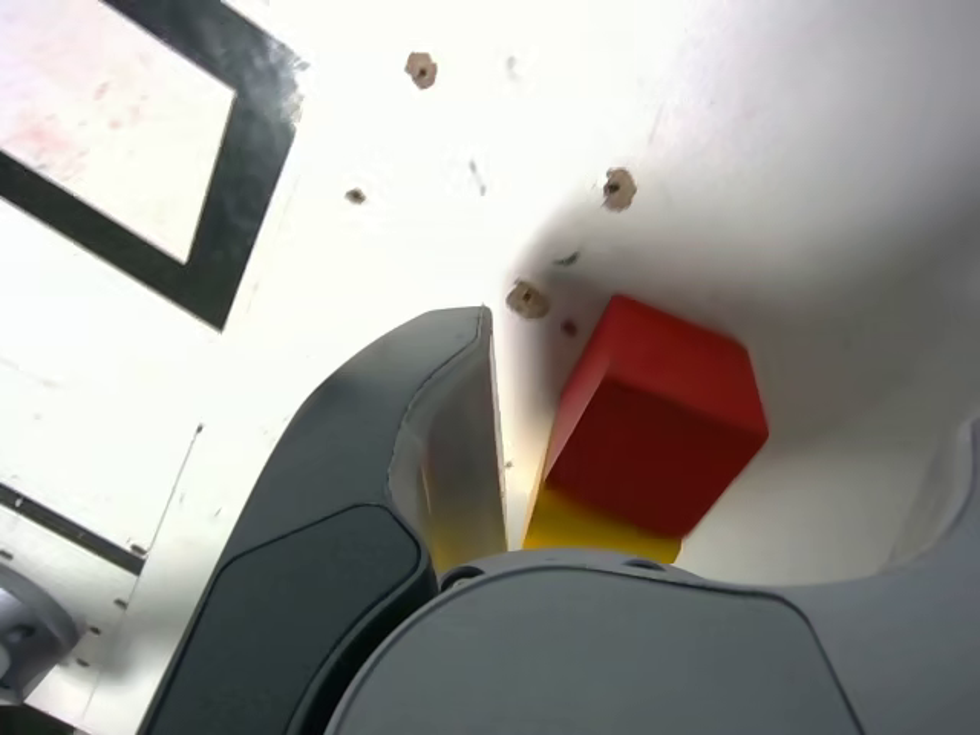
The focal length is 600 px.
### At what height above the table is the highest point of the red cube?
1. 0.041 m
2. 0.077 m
1. 0.041 m

